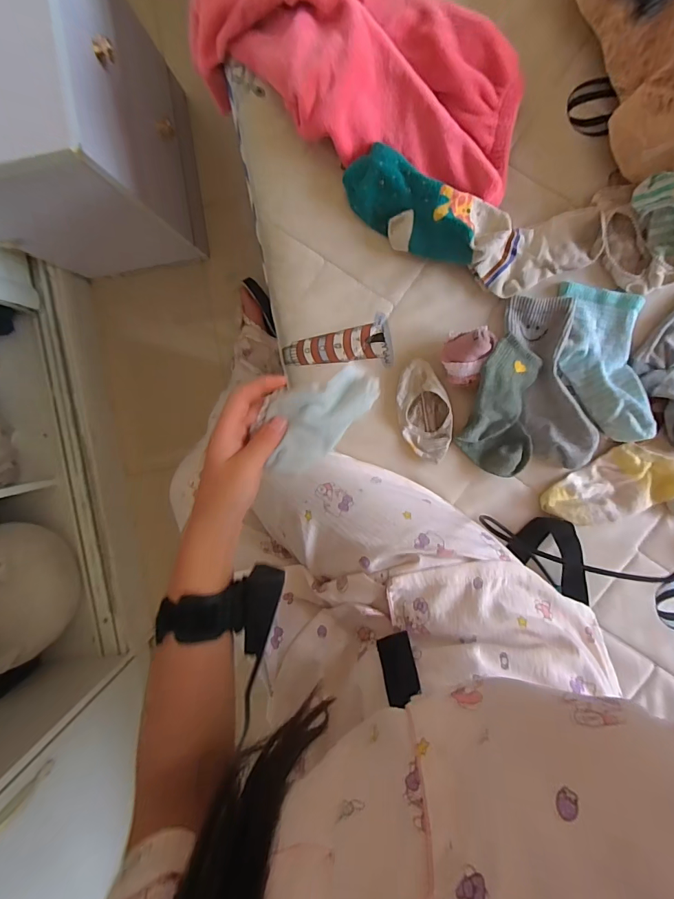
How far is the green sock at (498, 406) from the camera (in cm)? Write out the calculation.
Endpoints: (529, 350), (484, 471)
Physical size ~ 15.6 cm
Size in pixels = sqrt((529 - 484)**2 + (471 - 350)**2) = 129 px
Focal length ~ 410 px
Distance from the camera = focal length * physical size / size in pixels = 410 * 15.6 / 129 = 49.6 cm
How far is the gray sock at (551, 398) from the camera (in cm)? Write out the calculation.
Endpoints: (534, 297), (570, 470)
Physical size ~ 21.0 cm
Size in pixels = sqrt((570 - 534)**2 + (470 - 297)**2) = 177 px
Distance from the camera = focal length * physical size / size in pixels = 410 * 21.0 / 177 = 48.6 cm
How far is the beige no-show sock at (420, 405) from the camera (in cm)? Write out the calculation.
Endpoints: (416, 359), (432, 462)
Physical size ~ 12.9 cm
Size in pixels = sqrt((432 - 416)**2 + (462 - 359)**2) = 104 px
Distance from the camera = focal length * physical size / size in pixels = 410 * 12.9 / 104 = 50.9 cm
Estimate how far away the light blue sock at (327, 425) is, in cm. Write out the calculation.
Endpoints: (259, 421), (377, 378)
Physical size ~ 11.5 cm
Size in pixels = sqrt((377 - 259)**2 + (421 - 378)**2) = 126 px
Distance from the camera = focal length * physical size / size in pixels = 410 * 11.5 / 126 = 37.4 cm
